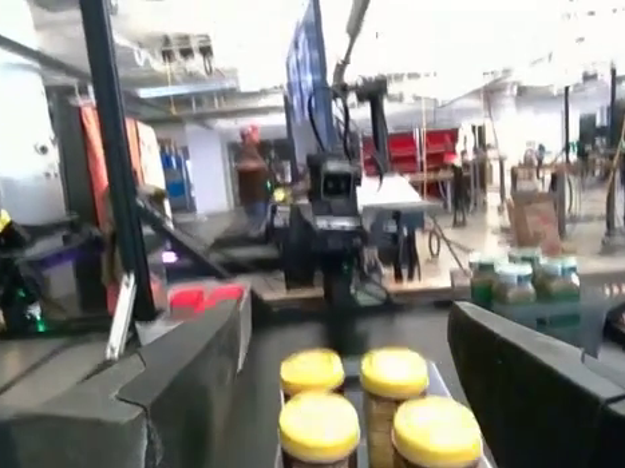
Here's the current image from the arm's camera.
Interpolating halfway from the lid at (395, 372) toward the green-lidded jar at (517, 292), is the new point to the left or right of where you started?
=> Right.
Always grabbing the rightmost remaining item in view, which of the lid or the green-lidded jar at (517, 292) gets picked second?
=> The lid.
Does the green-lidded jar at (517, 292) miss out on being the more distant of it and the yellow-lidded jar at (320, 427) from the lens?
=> No.
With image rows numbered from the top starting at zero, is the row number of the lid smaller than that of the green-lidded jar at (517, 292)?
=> No.
